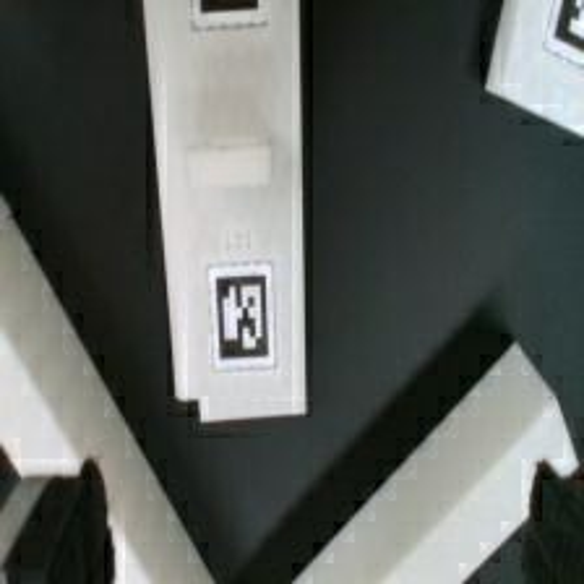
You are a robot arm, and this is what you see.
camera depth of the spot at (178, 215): 155mm
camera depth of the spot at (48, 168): 163mm
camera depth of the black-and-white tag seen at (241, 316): 162mm
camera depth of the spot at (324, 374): 182mm
